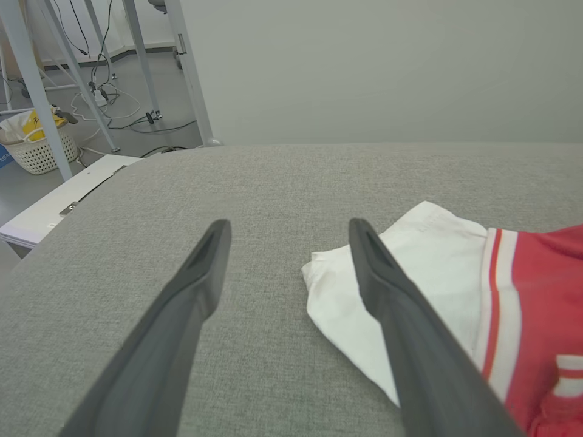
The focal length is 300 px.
Of the laundry basket at pixel (x=40, y=151) and the spot at (x=331, y=399), which sits deeper in the scene? laundry basket at pixel (x=40, y=151)
Estimate the camera's range to the spot at (x=428, y=132). Answer in centimeters. 57.2
Give me the range from the camera to the spot at (x=234, y=16). Answer in centimeters. 48.7
What is the depth value of the spot at (x=293, y=335) (centimeters)? 17.5
What's the distance between the spot at (x=331, y=399) and the laundry basket at pixel (x=40, y=151) (centimeters)? 136.3
Between the spot at (x=92, y=122) and the spot at (x=127, y=257), what's closest to the camera? spot at (x=127, y=257)
What's the camera's distance to the spot at (x=280, y=389) (centimeters)? 15.5
